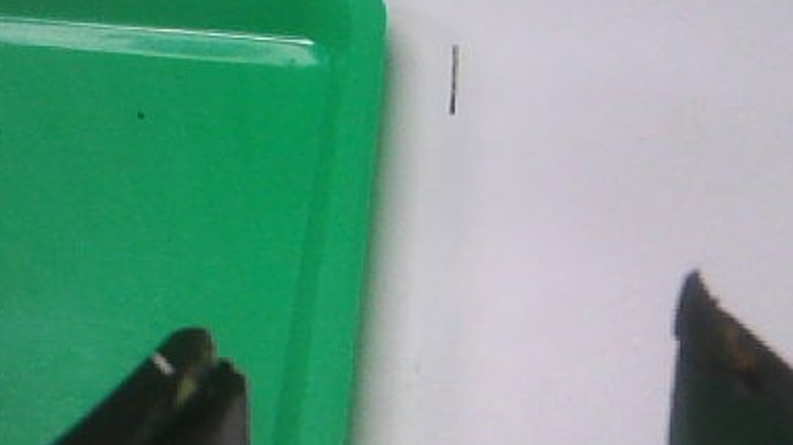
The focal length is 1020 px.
[request] How far off are the gripper fingertips from the green tray located at (x=59, y=149)?
[reply] 0.312 m
